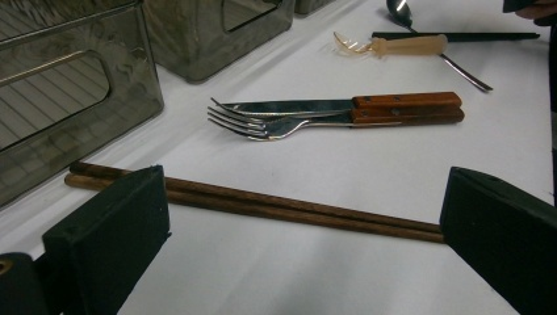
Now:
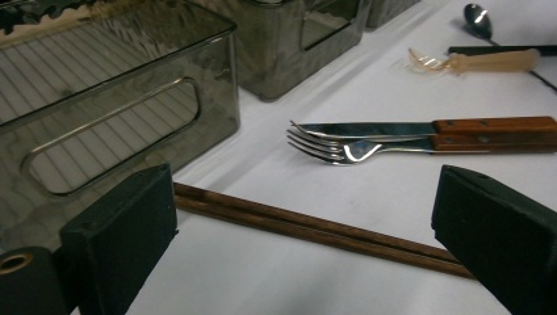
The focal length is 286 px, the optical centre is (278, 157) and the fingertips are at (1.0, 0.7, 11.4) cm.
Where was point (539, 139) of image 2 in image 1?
[442, 111]
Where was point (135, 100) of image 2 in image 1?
[29, 70]
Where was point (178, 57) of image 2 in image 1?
[75, 26]
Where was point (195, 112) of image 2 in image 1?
[107, 89]
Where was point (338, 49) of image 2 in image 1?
[267, 33]
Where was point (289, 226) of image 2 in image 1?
[208, 199]
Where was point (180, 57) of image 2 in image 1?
[78, 27]
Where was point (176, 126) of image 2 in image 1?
[87, 104]
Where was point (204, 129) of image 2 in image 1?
[123, 110]
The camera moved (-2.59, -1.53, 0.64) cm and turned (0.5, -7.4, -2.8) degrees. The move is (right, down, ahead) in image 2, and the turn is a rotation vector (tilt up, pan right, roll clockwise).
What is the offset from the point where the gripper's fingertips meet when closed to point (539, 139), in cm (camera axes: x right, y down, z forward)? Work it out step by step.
In image 1: (442, 111)
Lens distortion: small
Without the rotation = (442, 111) rotated by (-0.5, 7.4, 2.8) degrees = (497, 119)
Shift in x = 497 - 539 = -42 px
Pixels from centre = 497 - 278 = 219 px
Depth = (focal length * move right - pixels from centre * move ahead) / shift = (286 * (-2.59) - 219 * 0.64) / (-42) = (-740.74 - 140.16) / (-42) = -880.9 / (-42) = 21.0 cm
Right of the camera ≈ 19.4 cm
Down from the camera ≈ -1.3 cm
From the fingertips = (right, down, depth) - fingertips = (19.4, -1.3, 21.0) - (1.0, 0.7, 11.4) = (18.4, -2.0, 9.6) cm
Between the fingers? no
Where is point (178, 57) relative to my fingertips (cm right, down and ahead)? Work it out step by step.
In image 1: (75, 26)
Lens distortion: small
Without the rotation = (75, 26) rotated by (-0.5, 7.4, 2.8) degrees = (133, 31)
Shift in x = 133 - 178 = -45 px
Pixels from centre = 133 - 278 = -145 px
Depth = (focal length * move right - pixels from centre * move ahead) / shift = (286 * (-2.59) - (-145) * 0.64) / (-45) = (-740.74 - (-92.8)) / (-45) = -647.94 / (-45) = 14.4 cm
Right of the camera = (x - centre x) * depth / focal length = (178 - 278) * 14.4 / 286 = -5.0 cm
Down from the camera = (y - centre y) * depth / focal length = (57 - 157) * 14.4 / 286 = -5.0 cm
From the fingertips = (right, down, depth) - fingertips = (-5.0, -5.0, 14.4) - (1.0, 0.7, 11.4) = (-6.0, -5.7, 3.0) cm
Between the fingers? no
